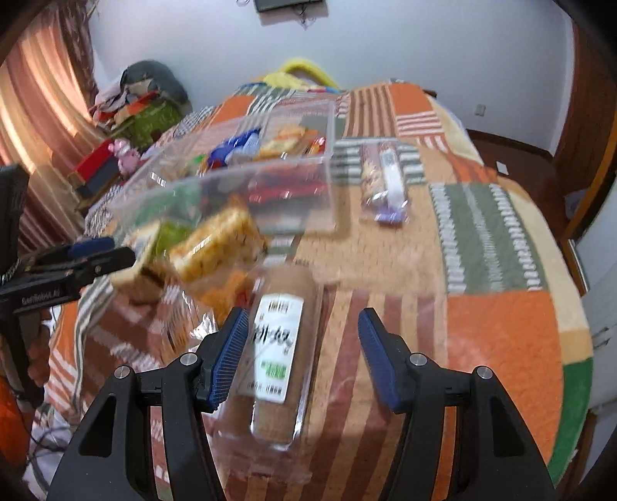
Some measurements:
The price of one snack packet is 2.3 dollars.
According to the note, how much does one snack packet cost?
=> 2.3 dollars
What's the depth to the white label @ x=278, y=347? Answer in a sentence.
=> Along the camera's viewing axis, the white label @ x=278, y=347 is 11.2 centimetres out.
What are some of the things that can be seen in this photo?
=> There are wrapped snack packets, a clear plastic bin, a patterned cloth, a pile of items at the back left and a black gripper.
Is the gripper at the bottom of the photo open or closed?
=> It is open.
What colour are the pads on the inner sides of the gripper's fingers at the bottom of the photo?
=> The pads are blue.
